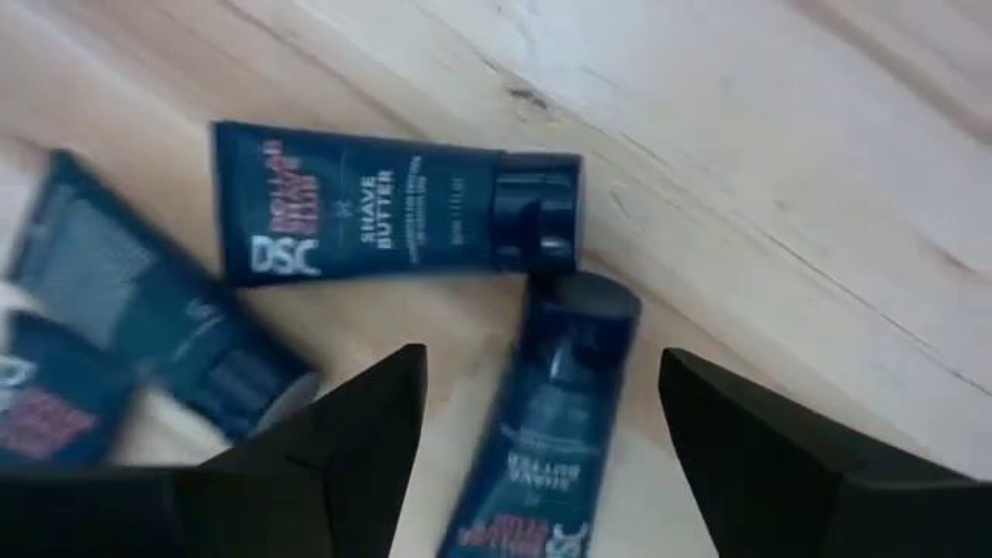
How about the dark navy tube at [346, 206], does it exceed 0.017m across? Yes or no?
yes

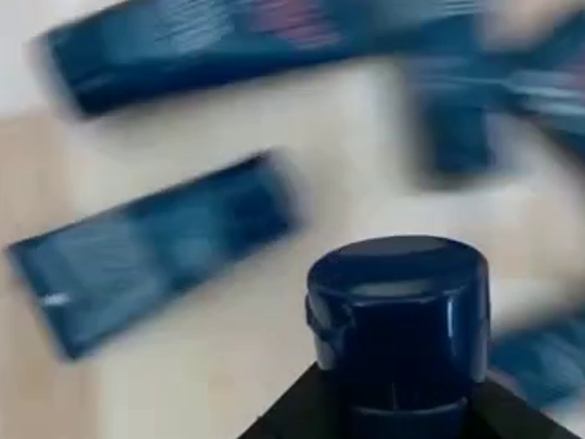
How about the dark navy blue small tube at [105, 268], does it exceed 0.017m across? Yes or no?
yes

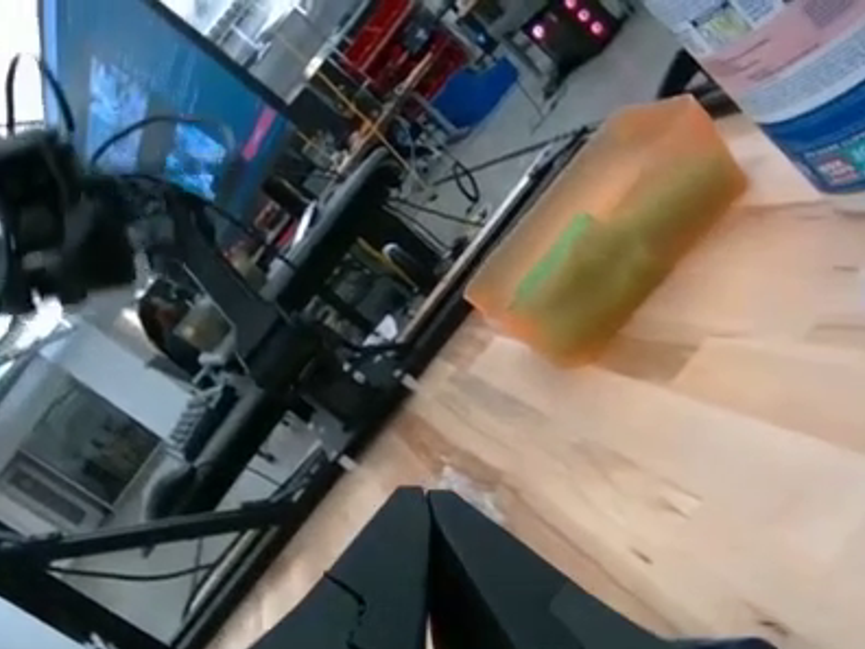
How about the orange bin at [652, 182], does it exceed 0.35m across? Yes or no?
no

